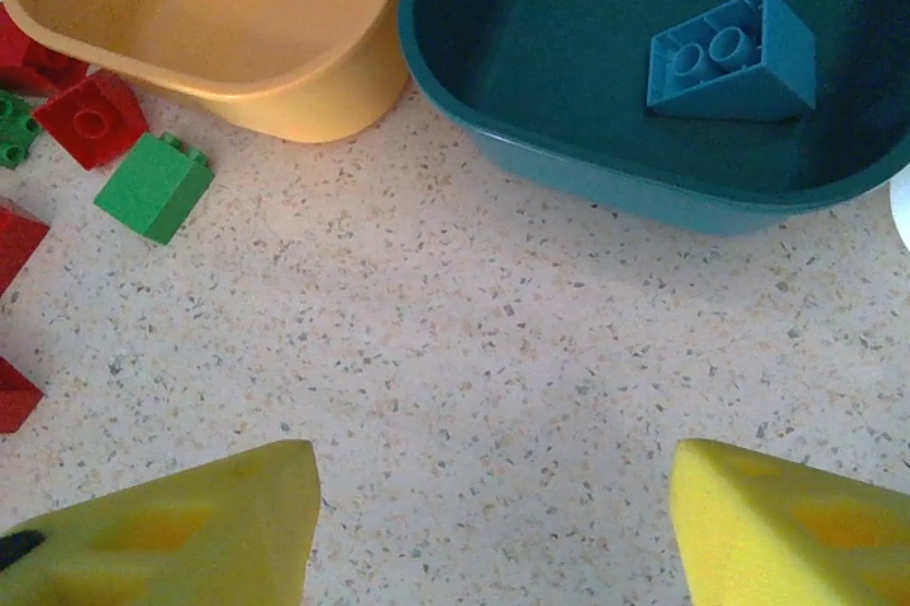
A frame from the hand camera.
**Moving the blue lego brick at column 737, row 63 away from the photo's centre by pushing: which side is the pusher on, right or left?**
left

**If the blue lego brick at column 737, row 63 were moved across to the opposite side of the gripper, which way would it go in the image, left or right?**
left

